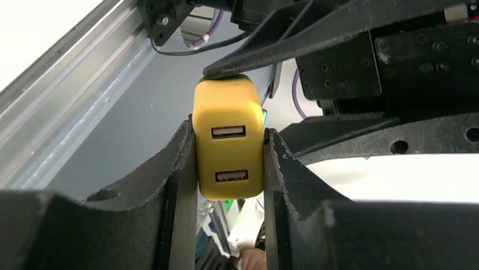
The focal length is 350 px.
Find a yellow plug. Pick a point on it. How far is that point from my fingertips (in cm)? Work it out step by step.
Where the fingertips would meet: at (236, 132), depth ≈ 14.9 cm
Yellow plug: at (228, 165), depth ≈ 9.8 cm
Forward = object depth - fingertip depth = 9.8 - 14.9 = -5.1 cm
Right of the fingertips ≈ 0.0 cm
Down from the fingertips ≈ 0.3 cm
Distance = sqrt(forward^2 + right^2 + down^2) = sqrt((-5.1)^2 + 0.0^2 + 0.3^2) = 5.1 cm
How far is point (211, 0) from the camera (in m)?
0.412
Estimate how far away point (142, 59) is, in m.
0.401
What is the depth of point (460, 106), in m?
0.169
